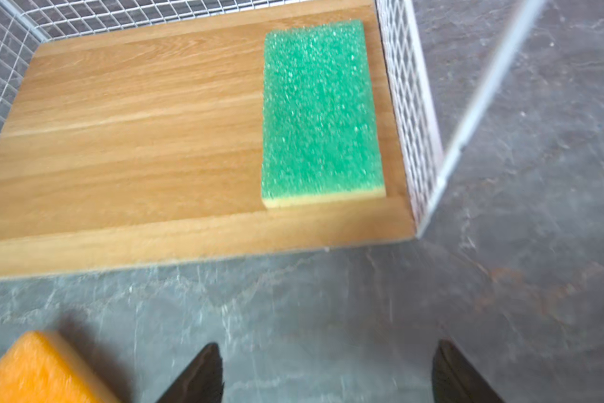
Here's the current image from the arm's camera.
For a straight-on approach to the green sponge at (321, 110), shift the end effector 0.002m right and 0.037m up.
